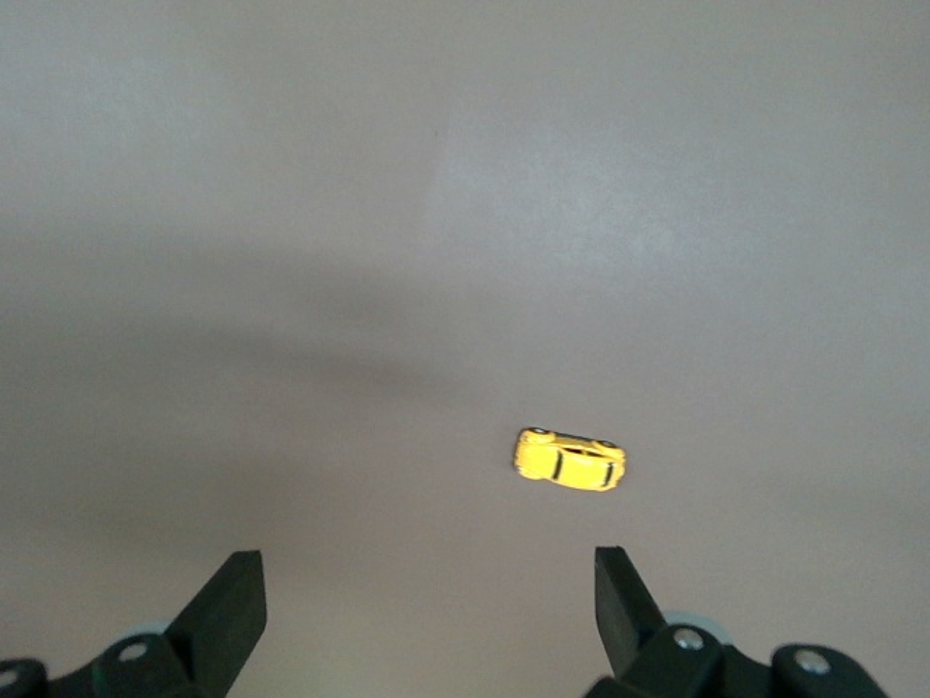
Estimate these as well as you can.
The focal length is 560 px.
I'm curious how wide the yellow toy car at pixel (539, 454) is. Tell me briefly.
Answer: Close to 1.9 in.
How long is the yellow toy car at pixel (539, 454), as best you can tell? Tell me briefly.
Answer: Looks like 4.2 in.
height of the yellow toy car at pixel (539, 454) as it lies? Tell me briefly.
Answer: It's 1.5 in tall.
